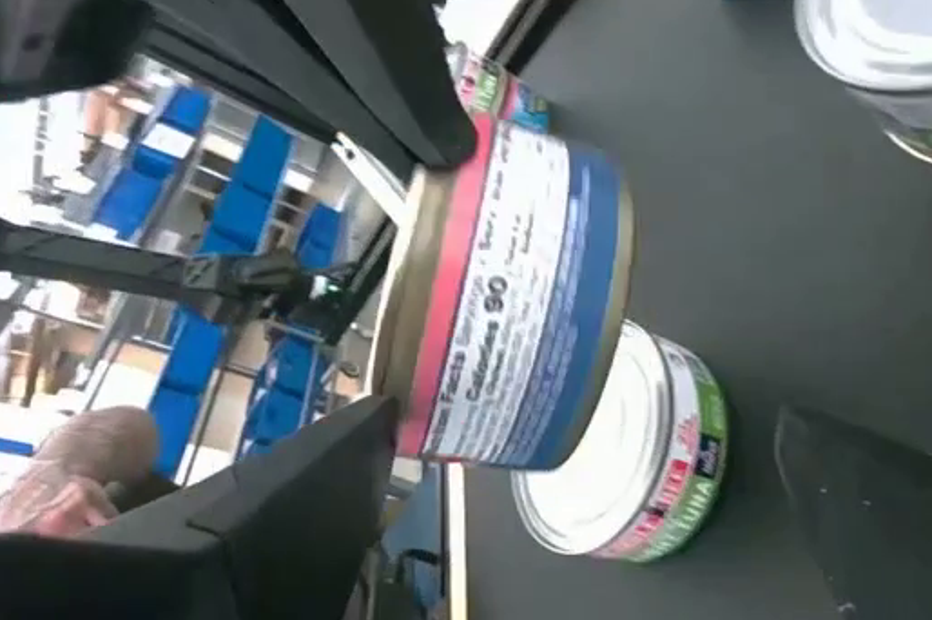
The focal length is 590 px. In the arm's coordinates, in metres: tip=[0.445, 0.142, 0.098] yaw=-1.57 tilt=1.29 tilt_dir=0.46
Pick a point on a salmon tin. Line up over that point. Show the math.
Salmon tin: at (515, 298)
Going straight down, the gripper lands at: (894, 520)
Gap right in the picture ~ 0.006 m (measured in the arm's xy plane; from this camera angle, the point appears left of the landing spot)
Gap up in the picture ~ 0.016 m
Picture right, in the arm's axes = (cos(yaw), sin(yaw)) = (cos(-1.57), sin(-1.57)) = (0.001, -1.000)
Picture up, in the arm's axes = (-sin(yaw), cos(yaw)) = (1.000, 0.001)
Move = gap right * picture right + gap up * picture up = 0.006 * (0.001, -1.000) + 0.016 * (1.000, 0.001) = (0.016, -0.006) m
Target = tip + move = (0.445, 0.142) + (0.016, -0.006) = (0.461, 0.136) m
Length of the move = sqrt(0.016**2 + (-0.006)**2) = 0.017 m
Lined up before the move (within 0.02 m)? 0.017 < 0.02, so yes
